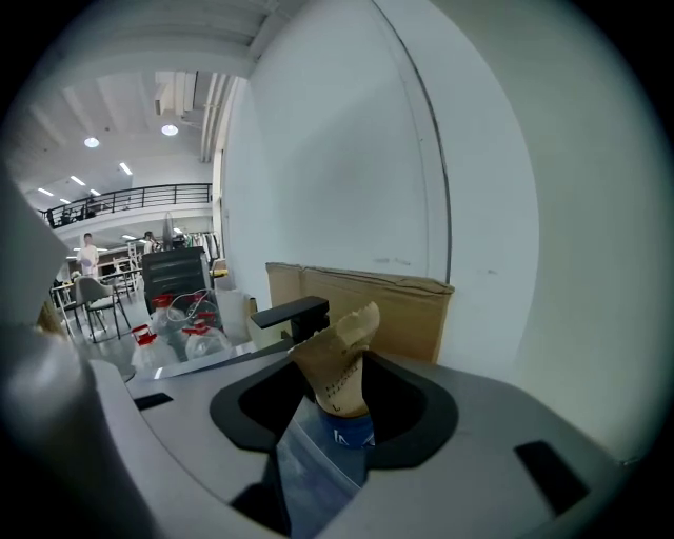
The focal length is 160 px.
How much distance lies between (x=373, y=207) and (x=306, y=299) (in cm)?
17.5

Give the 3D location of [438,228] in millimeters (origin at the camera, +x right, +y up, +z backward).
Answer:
(125, 49, -171)

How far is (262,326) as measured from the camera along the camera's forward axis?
15.1 cm

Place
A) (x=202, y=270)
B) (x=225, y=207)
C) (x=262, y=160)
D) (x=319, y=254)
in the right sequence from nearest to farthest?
(x=319, y=254), (x=262, y=160), (x=202, y=270), (x=225, y=207)

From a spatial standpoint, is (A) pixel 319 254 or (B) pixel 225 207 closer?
(A) pixel 319 254

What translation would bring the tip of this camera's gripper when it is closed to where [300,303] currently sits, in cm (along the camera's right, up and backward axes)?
(-4.1, 0.7, -10.4)

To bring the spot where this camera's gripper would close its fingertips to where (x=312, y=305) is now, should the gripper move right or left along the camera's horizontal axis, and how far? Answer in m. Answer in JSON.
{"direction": "left", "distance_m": 0.024}

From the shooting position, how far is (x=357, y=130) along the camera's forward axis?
9.22 inches

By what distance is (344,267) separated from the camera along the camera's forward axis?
0.302 m

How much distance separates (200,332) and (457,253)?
1.029 metres

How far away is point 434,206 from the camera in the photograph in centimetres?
17.1

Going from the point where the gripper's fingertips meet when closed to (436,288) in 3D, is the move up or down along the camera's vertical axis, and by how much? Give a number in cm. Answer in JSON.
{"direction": "up", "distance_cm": 3.2}

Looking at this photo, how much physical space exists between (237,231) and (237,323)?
28.28 inches

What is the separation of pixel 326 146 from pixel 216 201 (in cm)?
538.7

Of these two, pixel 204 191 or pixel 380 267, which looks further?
pixel 204 191

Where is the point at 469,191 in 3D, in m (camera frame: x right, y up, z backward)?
(0.141, 0.083, -0.130)

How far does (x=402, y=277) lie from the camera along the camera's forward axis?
0.653 feet

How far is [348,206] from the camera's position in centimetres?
27.9

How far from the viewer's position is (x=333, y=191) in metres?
0.301

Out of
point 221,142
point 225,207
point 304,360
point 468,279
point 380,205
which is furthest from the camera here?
point 221,142

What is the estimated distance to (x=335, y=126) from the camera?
27.0 centimetres

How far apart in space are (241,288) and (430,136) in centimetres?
150.0

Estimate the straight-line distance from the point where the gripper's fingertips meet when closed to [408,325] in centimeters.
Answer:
12.7

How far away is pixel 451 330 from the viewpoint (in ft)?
0.513

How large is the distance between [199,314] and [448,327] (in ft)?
3.550

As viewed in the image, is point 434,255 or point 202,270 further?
point 202,270

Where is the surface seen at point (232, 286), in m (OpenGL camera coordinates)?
(-1.304, -0.217, -1.786)
